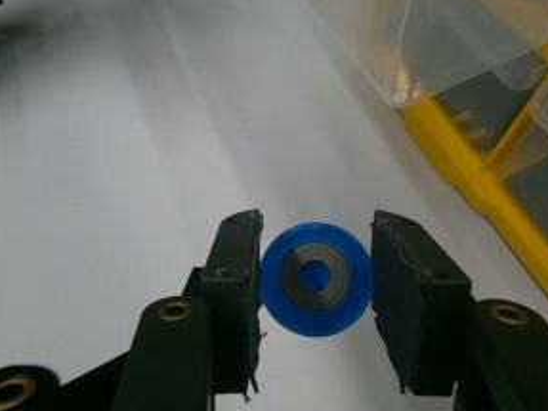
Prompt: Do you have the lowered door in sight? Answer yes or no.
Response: No

Prompt: Looking at this photo, what's the depth of the blue wheel (m)? Use a full sentence.
Response: The range from the camera to the blue wheel is 0.088m.

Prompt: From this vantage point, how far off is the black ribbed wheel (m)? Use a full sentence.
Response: I can't answer that: there isn't a black ribbed wheel in the photo.

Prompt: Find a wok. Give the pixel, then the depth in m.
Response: I don't see a wok.

Prompt: Compare the depth of the point at [233, 60] and the point at [512, 92]; which is closer to the camera? Use a full sentence.
Response: Depth-wise, of the point at [233, 60] and the point at [512, 92], the nearer is the point at [512, 92].

